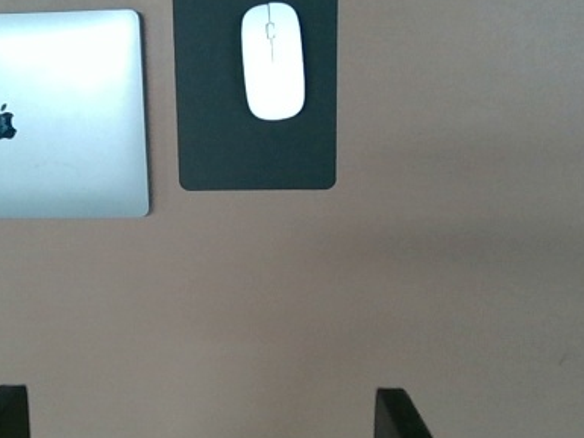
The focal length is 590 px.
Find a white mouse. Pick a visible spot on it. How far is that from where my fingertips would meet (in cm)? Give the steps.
Where the fingertips would meet: at (201, 418), depth ≈ 16.4 cm
White mouse: at (272, 52), depth ≈ 57.2 cm
Ahead = object depth − fingertip depth = 57.2 − 16.4 = 40.8 cm
Right of the fingertips ≈ 4.3 cm
Down from the fingertips ≈ -20.2 cm
Distance = √(ahead² + right² + down²) = √(40.8² + 4.3² + (-20.2)²) = 45.7 cm
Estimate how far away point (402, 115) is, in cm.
60.0
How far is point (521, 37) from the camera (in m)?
0.579
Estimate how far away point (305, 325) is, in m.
0.651
